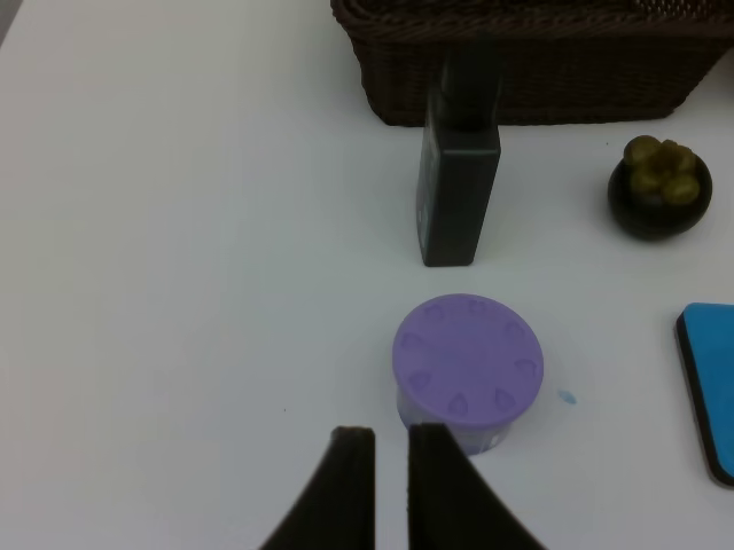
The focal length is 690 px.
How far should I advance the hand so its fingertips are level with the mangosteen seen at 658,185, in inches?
Around 12 inches to go.

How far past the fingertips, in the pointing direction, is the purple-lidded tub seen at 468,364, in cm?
That'd be 20 centimeters.

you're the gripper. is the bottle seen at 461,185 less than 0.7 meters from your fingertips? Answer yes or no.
yes

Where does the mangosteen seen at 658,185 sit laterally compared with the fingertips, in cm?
17 centimeters to the right or so.

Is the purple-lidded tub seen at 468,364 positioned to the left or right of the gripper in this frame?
That's right.

